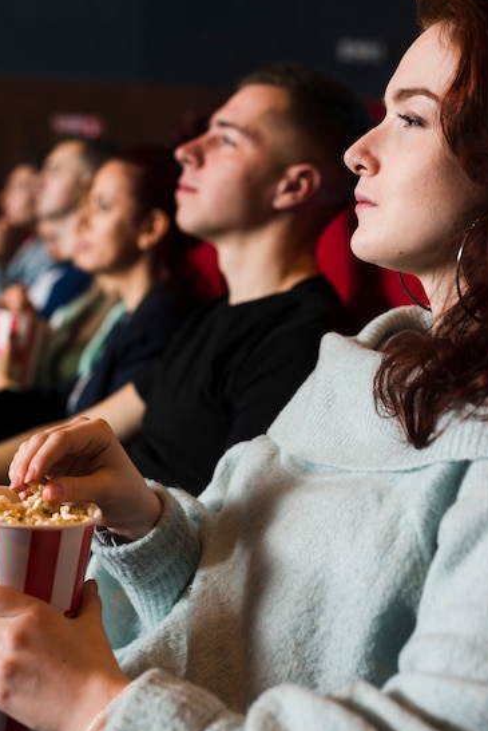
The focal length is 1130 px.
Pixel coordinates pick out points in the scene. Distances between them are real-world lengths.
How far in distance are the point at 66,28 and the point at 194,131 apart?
3.14m

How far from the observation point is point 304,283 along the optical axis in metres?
1.65

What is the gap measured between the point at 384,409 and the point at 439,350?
0.08 metres

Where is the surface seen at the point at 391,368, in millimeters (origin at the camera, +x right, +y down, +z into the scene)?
(120, 3, 925)

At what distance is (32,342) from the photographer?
8.23 ft

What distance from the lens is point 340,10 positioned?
15.3ft

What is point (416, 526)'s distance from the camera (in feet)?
2.75

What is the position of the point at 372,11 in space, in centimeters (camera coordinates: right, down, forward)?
(52, -142, 457)

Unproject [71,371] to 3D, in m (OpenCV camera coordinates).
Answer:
(-0.44, 0.02, 2.89)

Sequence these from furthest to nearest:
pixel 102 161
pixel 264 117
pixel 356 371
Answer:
pixel 102 161, pixel 264 117, pixel 356 371

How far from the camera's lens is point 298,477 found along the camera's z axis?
1.02 metres

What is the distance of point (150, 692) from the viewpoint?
774mm

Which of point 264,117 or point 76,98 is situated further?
point 76,98

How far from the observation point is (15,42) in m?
5.03

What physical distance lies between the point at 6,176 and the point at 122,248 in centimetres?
307

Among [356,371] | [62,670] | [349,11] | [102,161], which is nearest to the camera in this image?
[62,670]

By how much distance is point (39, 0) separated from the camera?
5.01 metres

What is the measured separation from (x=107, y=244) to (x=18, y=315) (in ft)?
0.81

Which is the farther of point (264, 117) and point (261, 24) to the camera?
point (261, 24)

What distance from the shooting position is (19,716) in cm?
83

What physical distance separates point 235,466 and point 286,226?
0.70 metres

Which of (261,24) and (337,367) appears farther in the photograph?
(261,24)

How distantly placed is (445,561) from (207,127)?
1417mm
